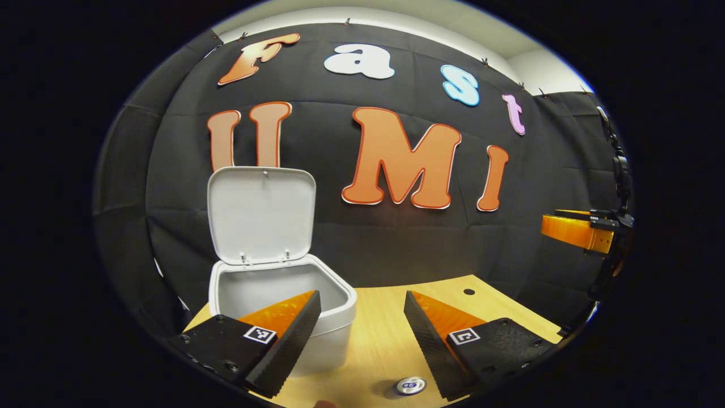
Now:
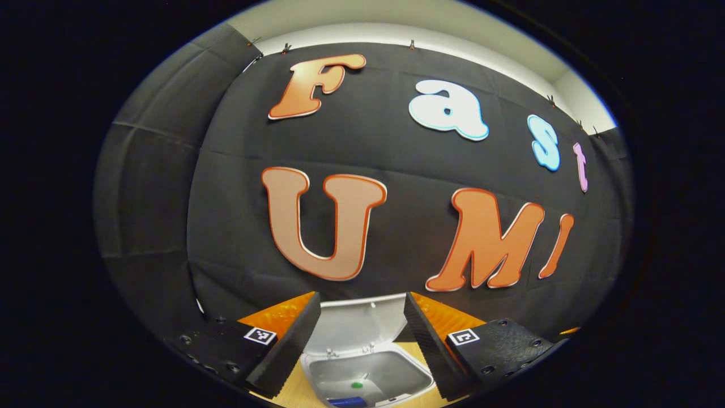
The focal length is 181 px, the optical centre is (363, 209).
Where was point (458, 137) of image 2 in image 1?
[364, 77]
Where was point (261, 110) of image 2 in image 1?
[214, 80]
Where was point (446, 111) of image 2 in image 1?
[356, 62]
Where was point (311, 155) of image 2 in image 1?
[245, 102]
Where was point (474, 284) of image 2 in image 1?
[396, 200]
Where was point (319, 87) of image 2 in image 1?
[259, 58]
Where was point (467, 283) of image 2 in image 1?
[386, 196]
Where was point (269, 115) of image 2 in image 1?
[219, 82]
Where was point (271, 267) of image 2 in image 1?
hidden
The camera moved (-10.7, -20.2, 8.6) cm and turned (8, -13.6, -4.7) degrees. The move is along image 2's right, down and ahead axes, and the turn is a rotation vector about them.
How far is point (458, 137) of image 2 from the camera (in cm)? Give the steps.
Same point in image 1: (364, 77)
Lens distortion: too large to triangulate
Depth by eye: about 41.5 cm
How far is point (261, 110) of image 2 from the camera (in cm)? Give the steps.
Same point in image 1: (214, 80)
Lens distortion: too large to triangulate
Depth by eye: about 44.0 cm
